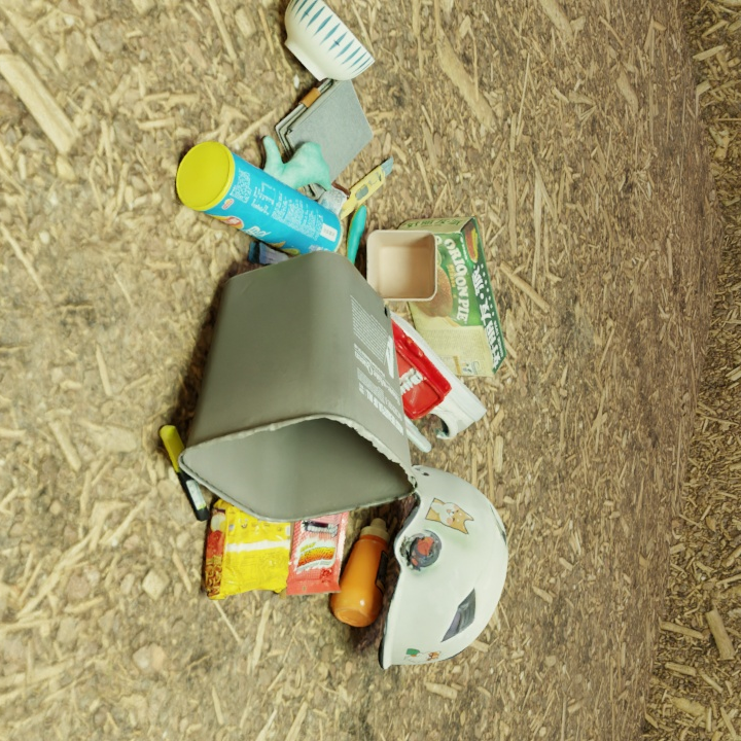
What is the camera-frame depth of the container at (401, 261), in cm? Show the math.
Opposite edges: (401, 229), (401, 301)
Actual size across the line of sight ~ 9.5 cm
Size in the image = 301 - 229 = 72 px
Focal length ~ 940 px
Depth = focal length * actual size / size in the image = 940 * 9.5 / 72 = 124.0 cm
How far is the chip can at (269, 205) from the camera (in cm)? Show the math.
Opposite edges: (178, 164), (339, 244)
Actual size across the line of sight ~ 19.4 cm
Size in the image = sqrt((339 - 178)**2 + (244 - 164)**2) = 180 px
Depth = focal length * actual size / size in the image = 940 * 19.4 / 180 = 101.3 cm
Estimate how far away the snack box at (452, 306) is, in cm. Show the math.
Opposite edges: (435, 217), (470, 376)
Actual size across the line of sight ~ 23.8 cm
Size in the image = sqrt((470 - 435)**2 + (376 - 217)**2) = 163 px
Depth = focal length * actual size / size in the image = 940 * 23.8 / 163 = 137.3 cm
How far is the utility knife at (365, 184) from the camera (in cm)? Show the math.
Opposite edges: (393, 159), (338, 215)
Actual size across the line of sight ~ 10.5 cm
Size in the image = sqrt((393 - 338)**2 + (215 - 159)**2) = 78 px
Depth = focal length * actual size / size in the image = 940 * 10.5 / 78 = 126.5 cm
